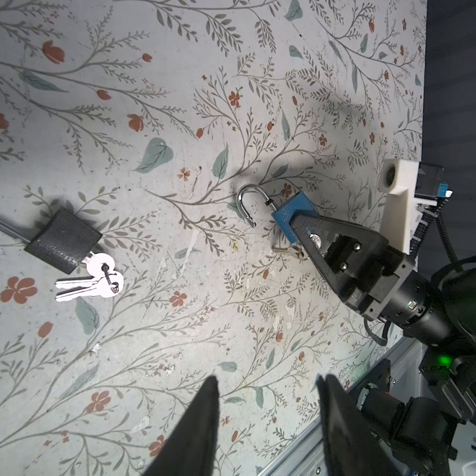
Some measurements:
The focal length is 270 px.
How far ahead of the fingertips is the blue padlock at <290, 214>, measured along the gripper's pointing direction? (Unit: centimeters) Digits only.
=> 19.4
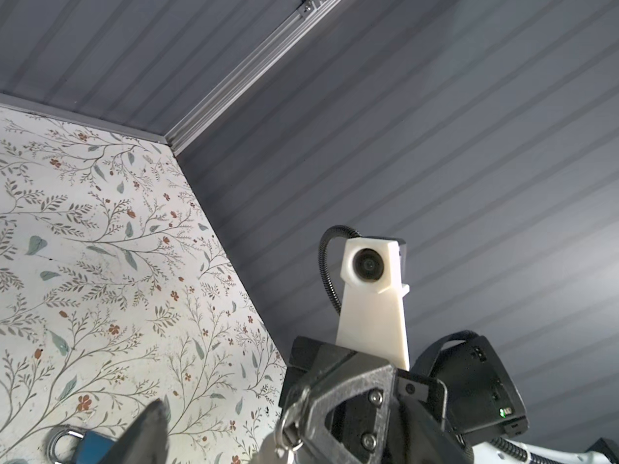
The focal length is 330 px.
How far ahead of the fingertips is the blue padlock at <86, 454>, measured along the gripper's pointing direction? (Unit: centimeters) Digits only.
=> 13.5
